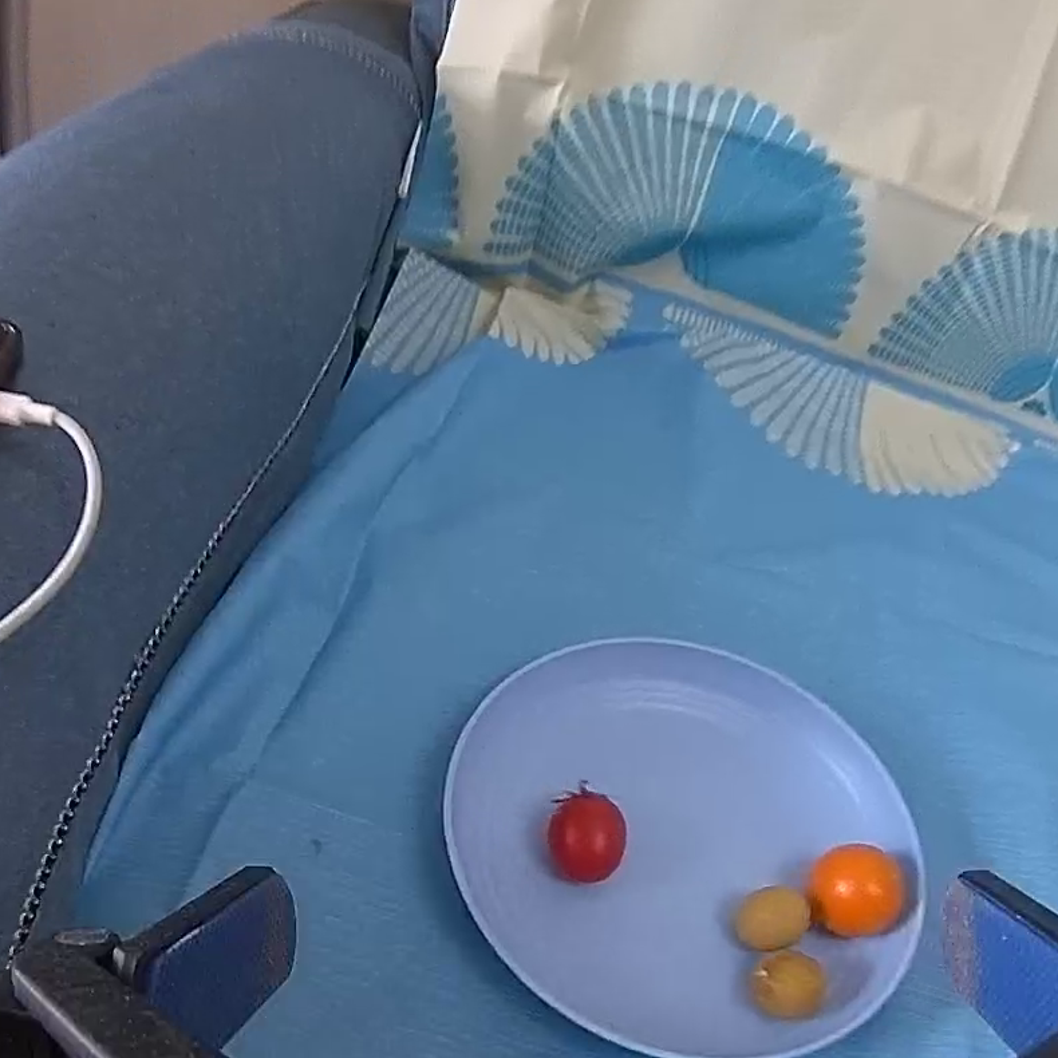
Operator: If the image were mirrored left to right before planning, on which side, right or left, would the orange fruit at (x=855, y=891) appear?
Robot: Left
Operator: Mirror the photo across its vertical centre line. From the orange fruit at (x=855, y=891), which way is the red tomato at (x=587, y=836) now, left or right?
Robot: Right
